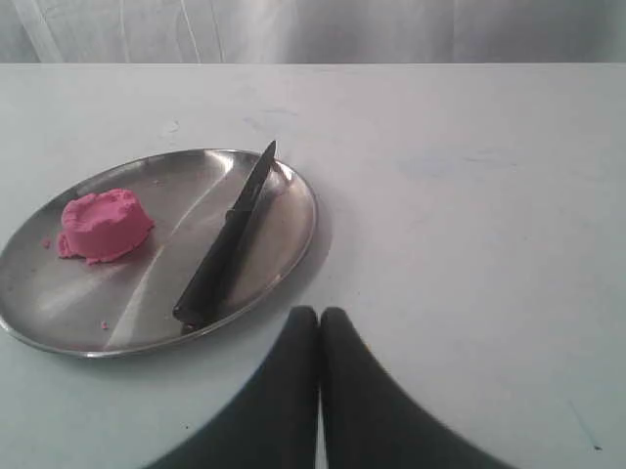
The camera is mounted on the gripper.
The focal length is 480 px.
Is the separation between the point at (595,363) and the camera under 50 centimeters? Write 1 for yes and 0 for no. Answer: 1
ok so the round steel plate seen at (293,195) and the black knife seen at (226,244), which one is further away from the camera in this shot Answer: round steel plate
How far into the scene is the point at (558,260), counting from the camera in centimetres? Number only. Answer: 37.0
